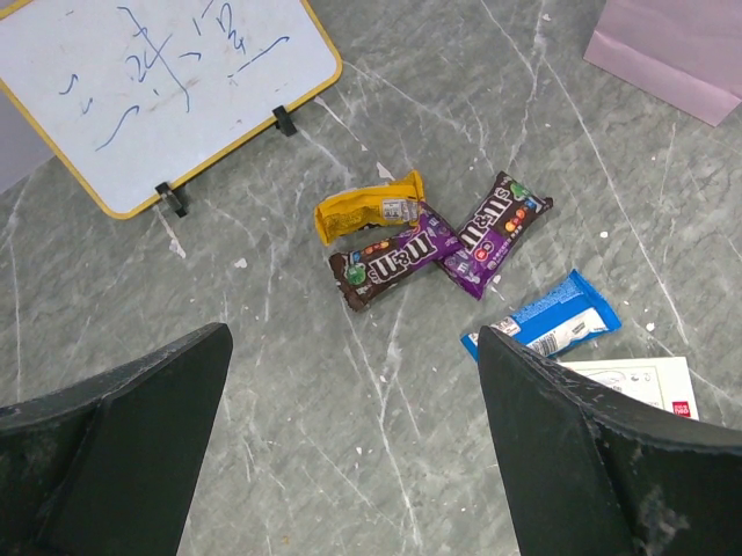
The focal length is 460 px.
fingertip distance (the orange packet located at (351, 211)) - 12 inches
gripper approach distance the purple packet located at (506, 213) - 10 inches
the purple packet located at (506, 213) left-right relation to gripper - Right
